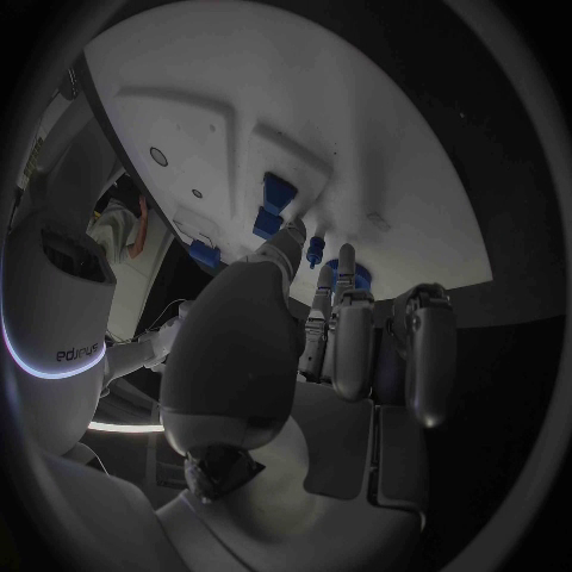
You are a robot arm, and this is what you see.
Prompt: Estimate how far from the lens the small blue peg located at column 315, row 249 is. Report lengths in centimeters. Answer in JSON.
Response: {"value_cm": 13.8}

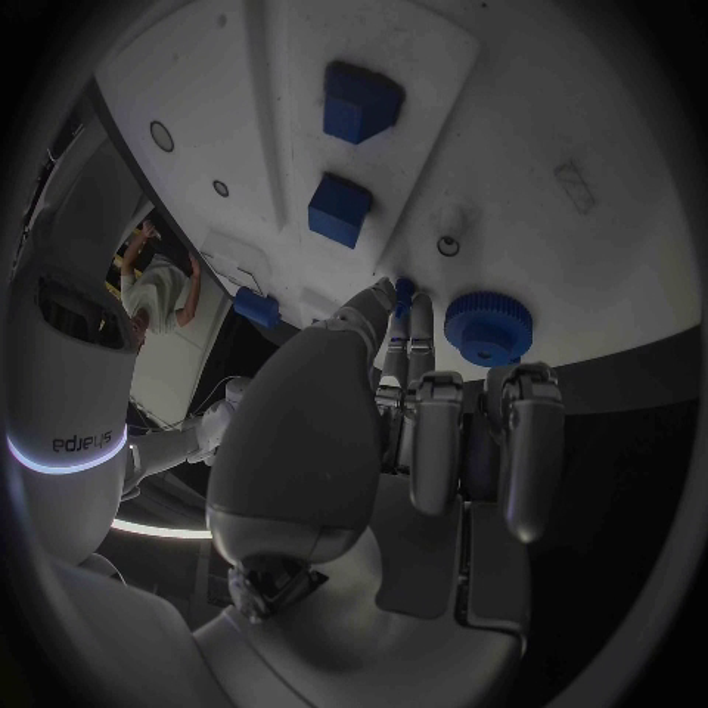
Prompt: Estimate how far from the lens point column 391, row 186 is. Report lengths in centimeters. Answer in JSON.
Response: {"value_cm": 6.6}

